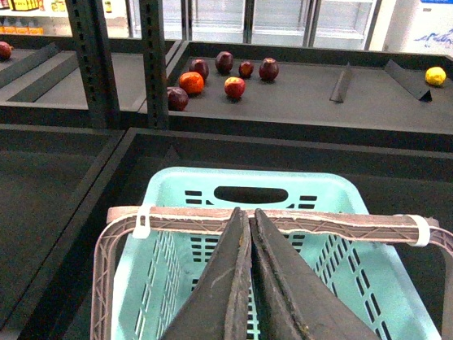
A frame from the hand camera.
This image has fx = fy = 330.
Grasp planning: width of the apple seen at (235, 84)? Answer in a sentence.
The apple seen at (235, 84) has a width of 7.2 centimetres.

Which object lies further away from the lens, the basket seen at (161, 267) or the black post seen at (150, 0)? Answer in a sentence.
From the camera's viewpoint, the farther of the basket seen at (161, 267) and the black post seen at (150, 0) is the black post.

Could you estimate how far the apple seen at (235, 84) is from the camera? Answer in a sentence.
From the lens, the apple seen at (235, 84) is about 114.0 centimetres away.

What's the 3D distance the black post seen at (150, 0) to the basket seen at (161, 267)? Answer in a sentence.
The black post seen at (150, 0) and the basket seen at (161, 267) sit about 50.6 centimetres from each other.

